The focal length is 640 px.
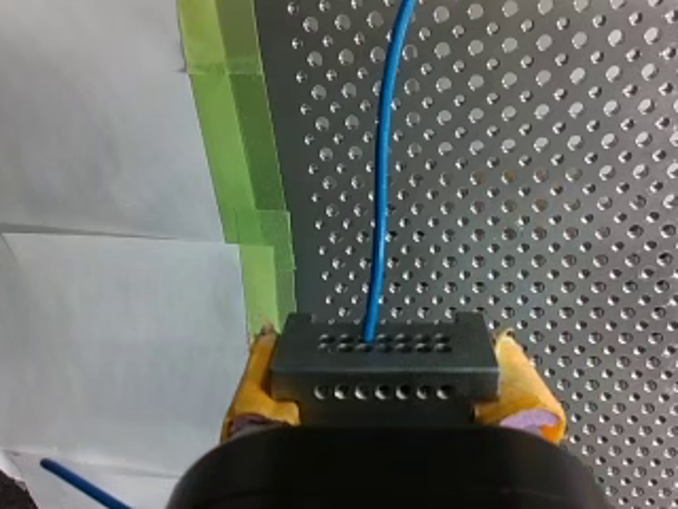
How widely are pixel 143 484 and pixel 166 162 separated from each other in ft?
1.070

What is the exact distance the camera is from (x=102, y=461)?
617mm

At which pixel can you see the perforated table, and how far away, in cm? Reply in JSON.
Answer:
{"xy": [640, 213], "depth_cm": 40.3}

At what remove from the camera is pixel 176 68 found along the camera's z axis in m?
0.428

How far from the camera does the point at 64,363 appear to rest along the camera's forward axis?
1.873 ft

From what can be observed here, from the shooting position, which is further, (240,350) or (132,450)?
(132,450)

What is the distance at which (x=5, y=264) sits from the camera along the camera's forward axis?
0.530 meters

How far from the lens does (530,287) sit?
0.438m

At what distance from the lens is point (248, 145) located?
43.8 cm

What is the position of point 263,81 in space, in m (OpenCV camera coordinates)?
(-0.048, -0.111, 0.419)

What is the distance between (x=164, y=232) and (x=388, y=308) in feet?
0.577

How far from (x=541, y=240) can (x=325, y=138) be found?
6.30 inches

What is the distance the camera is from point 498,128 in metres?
0.400

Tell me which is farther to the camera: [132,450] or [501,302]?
[132,450]

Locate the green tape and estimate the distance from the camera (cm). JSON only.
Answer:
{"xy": [240, 160], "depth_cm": 44.4}

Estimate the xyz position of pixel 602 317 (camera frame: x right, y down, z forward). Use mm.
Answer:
(184, 44, 436)

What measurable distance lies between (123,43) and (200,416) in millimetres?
304

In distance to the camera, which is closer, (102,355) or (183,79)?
(183,79)

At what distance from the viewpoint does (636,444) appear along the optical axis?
0.472 metres
